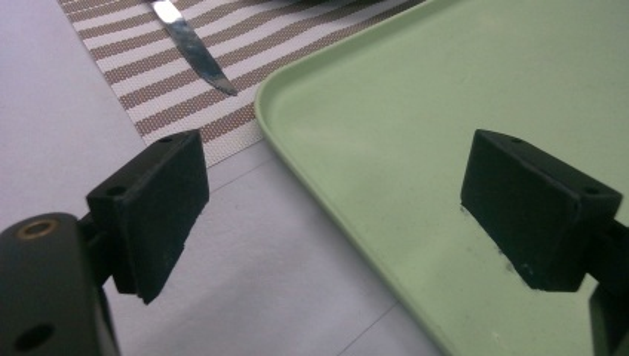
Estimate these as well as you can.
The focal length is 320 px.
Estimate how far from the lens point column 485, row 270 is. (Unit: mm) Roughly is fine. Don't use digits. One hundred forty-eight millimetres.
Which of the two, point column 586, row 163 or point column 561, row 43, is further from the camera? Point column 561, row 43.
how far away is point column 457, row 119 from the camera in this shot
(Unit: mm) Roughly is fine. Don't use digits. One hundred ninety-two millimetres.
What's the range from the camera to point column 337, row 165 (mm)? Roughly is fine. Don't use digits. One hundred seventy millimetres.
